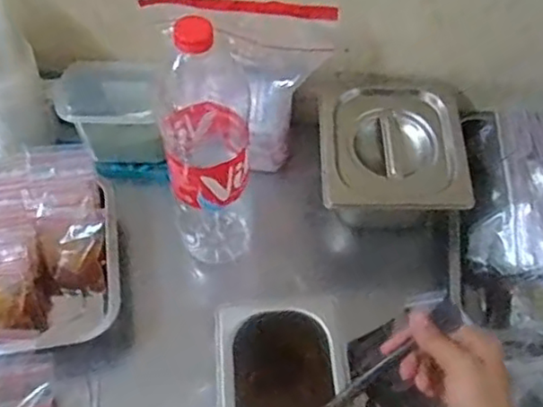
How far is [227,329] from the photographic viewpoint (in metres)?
0.56

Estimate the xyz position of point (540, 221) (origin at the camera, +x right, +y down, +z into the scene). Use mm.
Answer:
(304, 22, 707)

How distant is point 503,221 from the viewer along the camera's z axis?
2.352ft

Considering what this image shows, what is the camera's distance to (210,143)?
67.4cm

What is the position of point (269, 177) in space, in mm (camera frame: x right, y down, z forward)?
(0, -31, 806)

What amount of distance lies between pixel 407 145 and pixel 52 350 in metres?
0.44

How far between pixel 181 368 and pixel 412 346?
313mm

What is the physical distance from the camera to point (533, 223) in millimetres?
706

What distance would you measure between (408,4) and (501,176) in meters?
0.23

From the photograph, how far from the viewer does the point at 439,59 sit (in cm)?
77.2

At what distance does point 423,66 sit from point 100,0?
381 millimetres

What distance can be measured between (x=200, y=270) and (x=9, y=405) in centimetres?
24.6

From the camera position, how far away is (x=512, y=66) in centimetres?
74.9

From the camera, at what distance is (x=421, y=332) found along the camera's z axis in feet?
1.63

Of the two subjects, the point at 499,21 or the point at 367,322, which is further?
the point at 367,322

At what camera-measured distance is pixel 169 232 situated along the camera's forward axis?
770 mm

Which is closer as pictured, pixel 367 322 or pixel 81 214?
pixel 81 214

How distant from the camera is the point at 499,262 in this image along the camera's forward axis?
0.72 meters

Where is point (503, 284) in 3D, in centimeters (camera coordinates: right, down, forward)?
(26.4, 9.3, 71.2)

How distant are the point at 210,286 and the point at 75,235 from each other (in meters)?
0.16
